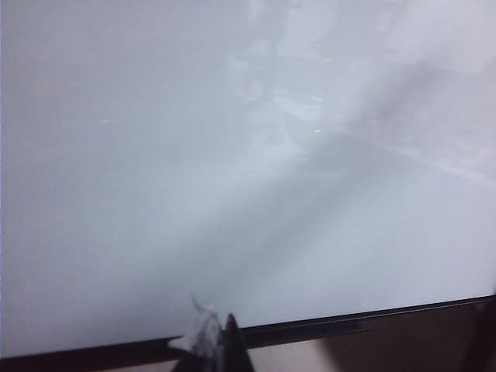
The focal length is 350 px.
side shift to align with the whiteboard at <281, 160> (cm): 4.0 right
depth to the whiteboard at <281, 160> (cm): 43.6
